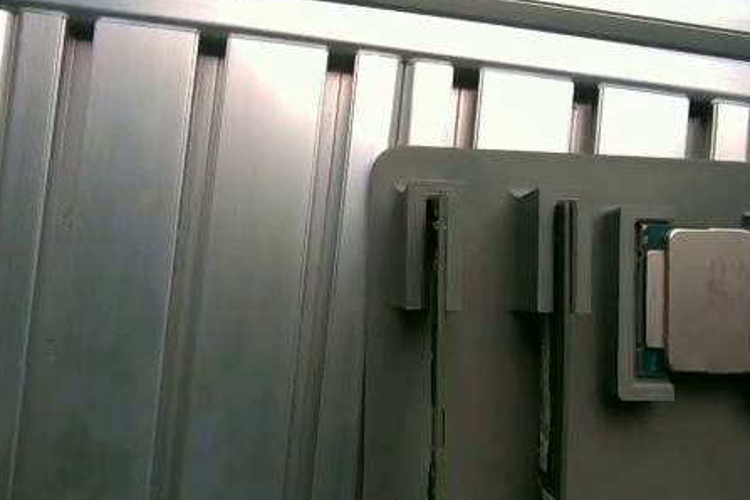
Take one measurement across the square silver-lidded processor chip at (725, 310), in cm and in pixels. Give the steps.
True span ~ 4.2 cm
Opposite edges: (725, 230), (725, 373)
Span in the image = 373 - 230 = 143 px
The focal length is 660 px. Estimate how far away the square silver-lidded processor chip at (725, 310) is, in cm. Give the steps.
Depth = focal length * true span / span in the image = 660 * 4.2 / 143 = 19.4 cm
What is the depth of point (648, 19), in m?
0.22
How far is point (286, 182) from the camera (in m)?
0.20
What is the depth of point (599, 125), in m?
0.21
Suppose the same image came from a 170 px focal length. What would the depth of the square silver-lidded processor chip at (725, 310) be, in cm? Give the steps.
Depth = focal length * true span / span in the image = 170 * 4.2 / 143 = 5.0 cm
